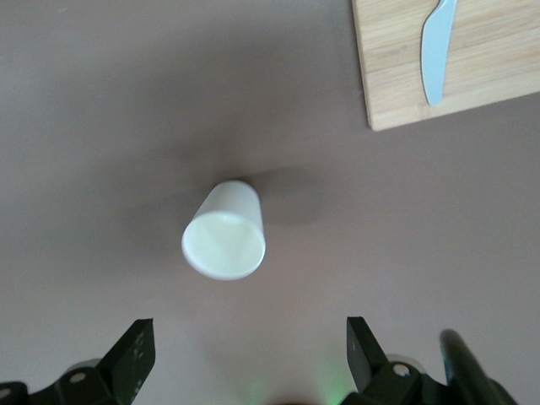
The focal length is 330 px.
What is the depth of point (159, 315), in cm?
46.5
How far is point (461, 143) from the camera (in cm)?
32.9
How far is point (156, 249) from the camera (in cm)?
40.5
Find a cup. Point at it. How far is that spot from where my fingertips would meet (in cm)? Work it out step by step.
Where the fingertips would meet: pixel (250, 322), depth ≈ 16.4 cm
Cup: pixel (224, 251), depth ≈ 32.3 cm
Ahead = object depth - fingertip depth = 32.3 - 16.4 = 15.9 cm
Right of the fingertips ≈ -3.6 cm
Down from the fingertips ≈ -1.3 cm
Distance = √(ahead² + right² + down²) = √(15.9² + (-3.6)² + (-1.3)²) = 16.4 cm
